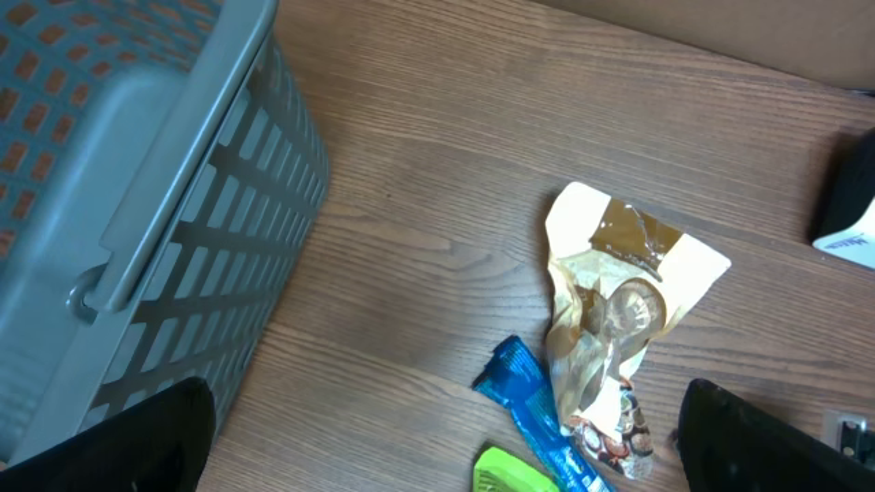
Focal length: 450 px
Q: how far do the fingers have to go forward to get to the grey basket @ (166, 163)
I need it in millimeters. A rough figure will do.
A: 71mm
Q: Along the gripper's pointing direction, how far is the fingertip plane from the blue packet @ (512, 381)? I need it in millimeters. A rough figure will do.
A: 220mm
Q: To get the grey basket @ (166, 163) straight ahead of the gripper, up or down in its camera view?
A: up
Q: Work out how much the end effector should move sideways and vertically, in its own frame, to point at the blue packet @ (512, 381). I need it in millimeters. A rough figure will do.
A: 63mm right, 198mm down
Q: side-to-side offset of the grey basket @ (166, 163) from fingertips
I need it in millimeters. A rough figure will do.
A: 89mm left
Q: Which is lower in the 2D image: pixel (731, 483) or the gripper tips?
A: pixel (731, 483)
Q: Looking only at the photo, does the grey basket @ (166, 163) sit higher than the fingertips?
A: yes
